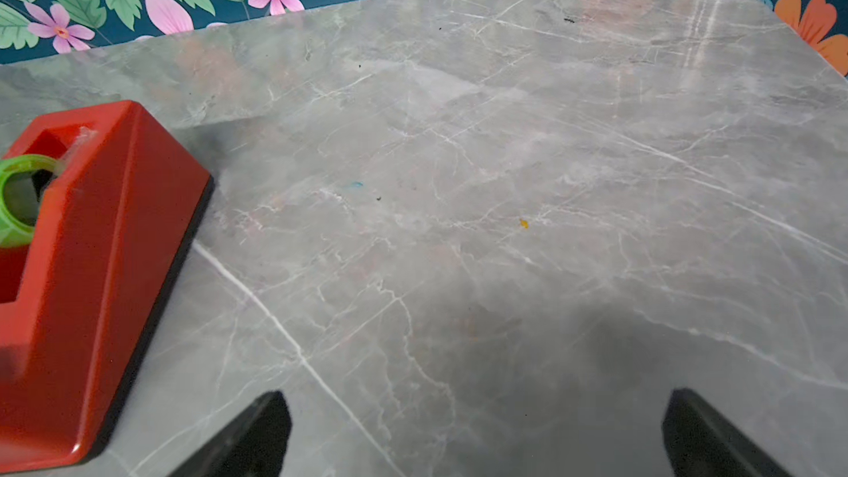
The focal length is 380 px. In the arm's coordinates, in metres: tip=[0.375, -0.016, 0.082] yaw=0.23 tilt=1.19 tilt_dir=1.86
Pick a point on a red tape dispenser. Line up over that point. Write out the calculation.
Red tape dispenser: pixel (50, 295)
Where the gripper would land: (498, 459)
Error right in the picture ≈ -0.178 m
Error up in the picture ≈ 0.051 m
Picture right, in the arm's axes = (cos(yaw), sin(yaw)) = (cos(0.23), sin(0.23)) = (0.974, 0.228)
Picture up, in the arm's axes = (-sin(yaw), cos(yaw)) = (-0.228, 0.974)
Move = error right × picture right + error up × picture up = -0.178 × (0.974, 0.228) + 0.051 × (-0.228, 0.974) = (-0.185, 0.009) m
Target = tip + move = (0.375, -0.016) + (-0.185, 0.009) = (0.190, -0.007) m
Distance to move = √((-0.185)² + 0.009²) = 0.185 m
Already lined up (within 0.02 m)? 0.185 ≥ 0.02, so no
